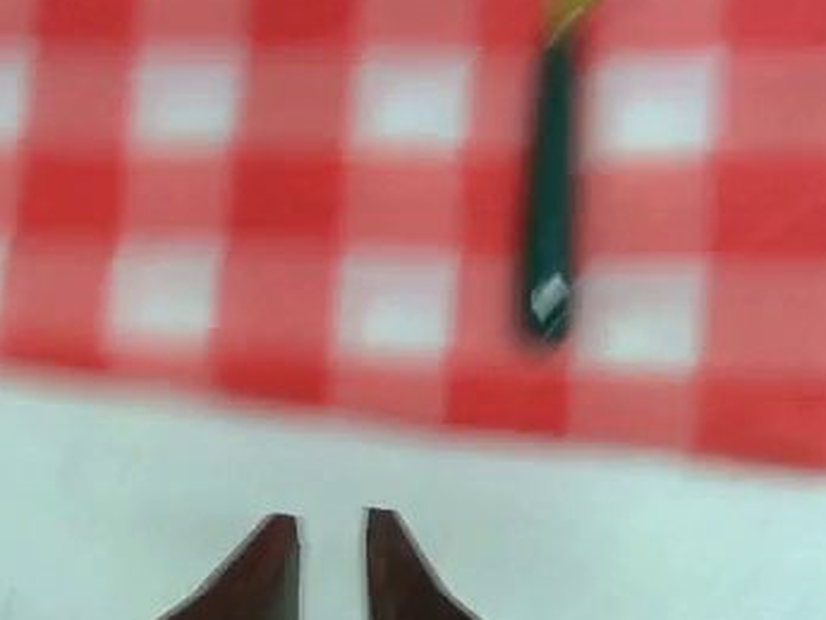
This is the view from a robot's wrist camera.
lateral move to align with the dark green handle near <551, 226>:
2.1 inches right.
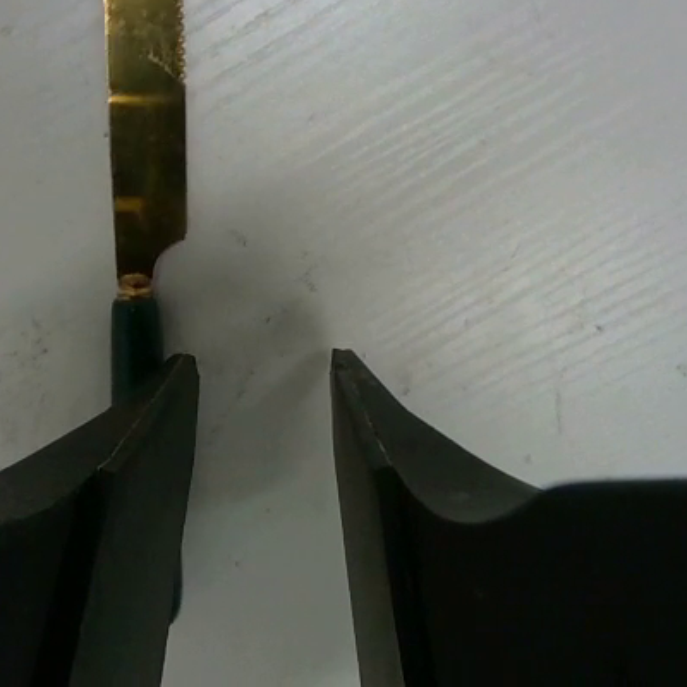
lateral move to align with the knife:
1.0 inches left.
